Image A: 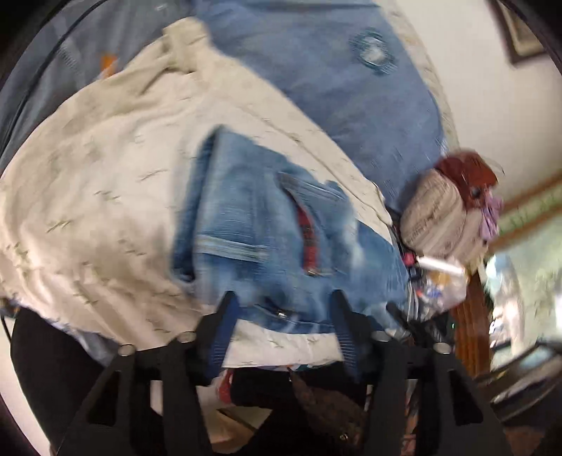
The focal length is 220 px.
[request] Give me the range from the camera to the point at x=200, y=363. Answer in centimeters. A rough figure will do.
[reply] Maybe 6 cm.
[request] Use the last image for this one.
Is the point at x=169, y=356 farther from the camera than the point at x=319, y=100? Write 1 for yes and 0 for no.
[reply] 0
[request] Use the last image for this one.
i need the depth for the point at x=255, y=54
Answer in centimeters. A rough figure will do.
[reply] 35 cm or so.
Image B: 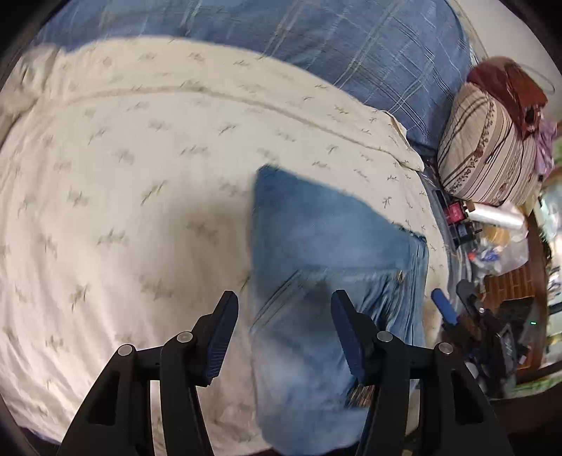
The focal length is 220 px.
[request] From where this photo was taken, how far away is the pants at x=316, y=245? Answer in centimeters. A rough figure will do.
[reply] Around 17 cm.
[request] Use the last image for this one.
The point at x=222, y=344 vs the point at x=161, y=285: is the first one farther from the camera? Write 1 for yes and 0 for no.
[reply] 0
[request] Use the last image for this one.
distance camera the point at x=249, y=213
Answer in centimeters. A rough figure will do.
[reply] Its depth is about 18 cm.
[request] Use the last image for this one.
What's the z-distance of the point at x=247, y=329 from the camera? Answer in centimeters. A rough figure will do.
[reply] 15 cm, roughly.
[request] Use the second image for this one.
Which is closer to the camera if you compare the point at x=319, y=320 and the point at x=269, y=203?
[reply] It looks like the point at x=319, y=320 is nearer.
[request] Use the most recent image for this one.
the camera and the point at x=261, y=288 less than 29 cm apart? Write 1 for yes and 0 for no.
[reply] 1
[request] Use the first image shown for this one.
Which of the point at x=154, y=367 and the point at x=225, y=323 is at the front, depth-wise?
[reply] Pretty sure it's the point at x=154, y=367.
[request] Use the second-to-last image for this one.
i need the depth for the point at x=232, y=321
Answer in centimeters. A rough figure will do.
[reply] Roughly 9 cm from the viewpoint.
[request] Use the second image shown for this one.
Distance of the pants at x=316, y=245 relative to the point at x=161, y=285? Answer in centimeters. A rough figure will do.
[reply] Around 12 cm, point to point.
